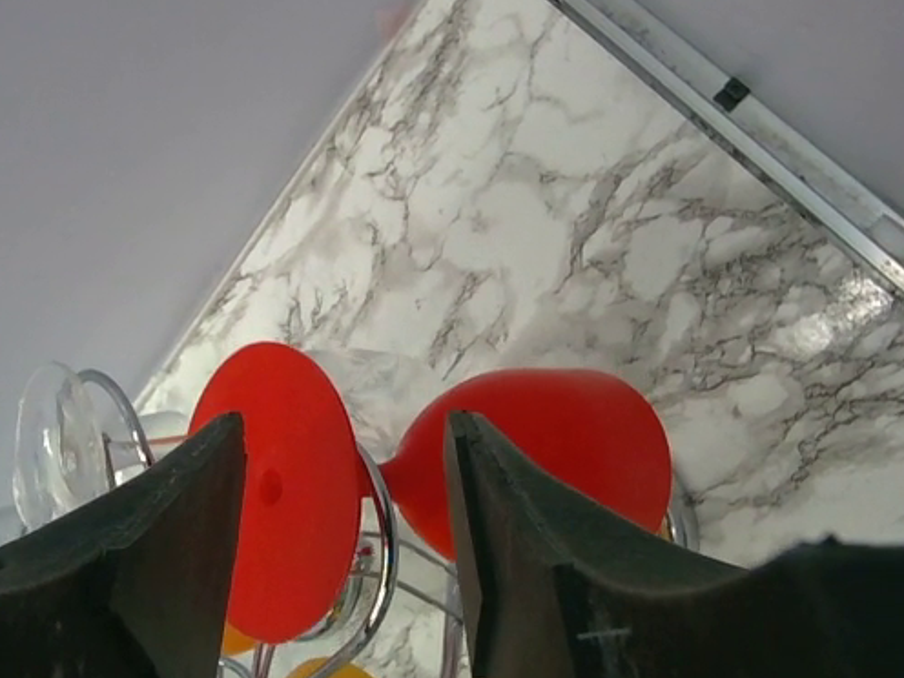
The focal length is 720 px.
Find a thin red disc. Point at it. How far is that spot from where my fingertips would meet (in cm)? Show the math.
Where the fingertips would meet: pixel (347, 429), depth ~ 14.9 cm
Thin red disc: pixel (303, 471), depth ~ 17.5 cm
Forward = object depth - fingertip depth = 17.5 - 14.9 = 2.6 cm
Right of the fingertips ~ -1.2 cm
Down from the fingertips ~ 1.4 cm
Straight-line distance = sqrt(forward**2 + right**2 + down**2) = sqrt(2.6**2 + (-1.2)**2 + 1.4**2) = 3.2 cm
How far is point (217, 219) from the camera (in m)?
0.640
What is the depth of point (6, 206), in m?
0.506
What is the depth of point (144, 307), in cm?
67.8
